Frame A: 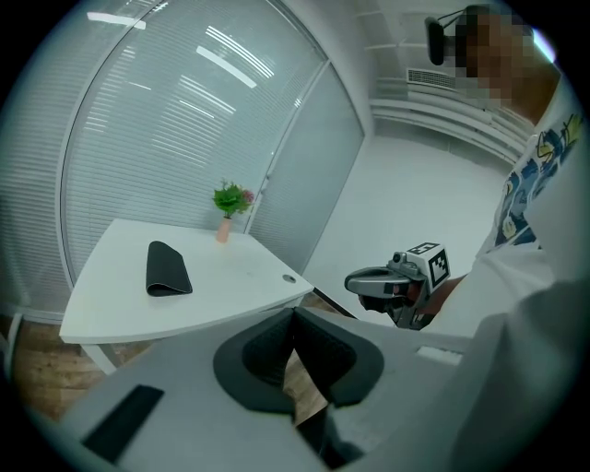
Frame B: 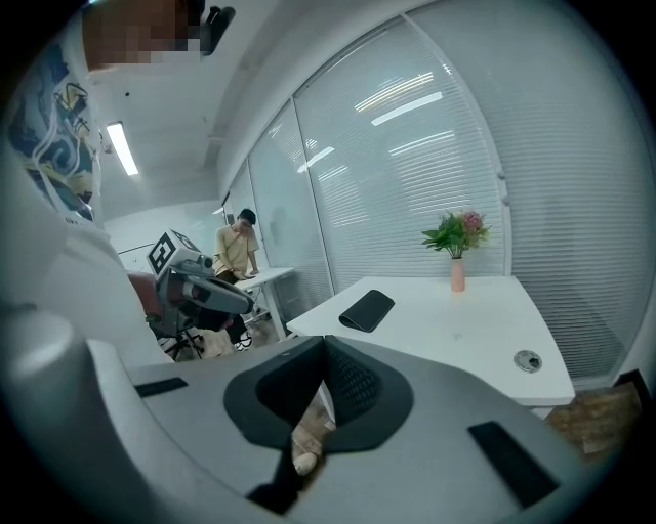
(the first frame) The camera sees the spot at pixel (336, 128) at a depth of 1.24 meters.
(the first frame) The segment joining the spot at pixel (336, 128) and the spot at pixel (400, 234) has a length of 1.46 meters.
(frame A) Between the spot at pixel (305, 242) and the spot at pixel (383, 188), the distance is 1.30 meters.
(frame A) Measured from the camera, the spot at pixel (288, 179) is 1.10 meters away.
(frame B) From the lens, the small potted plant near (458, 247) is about 0.49 meters away.
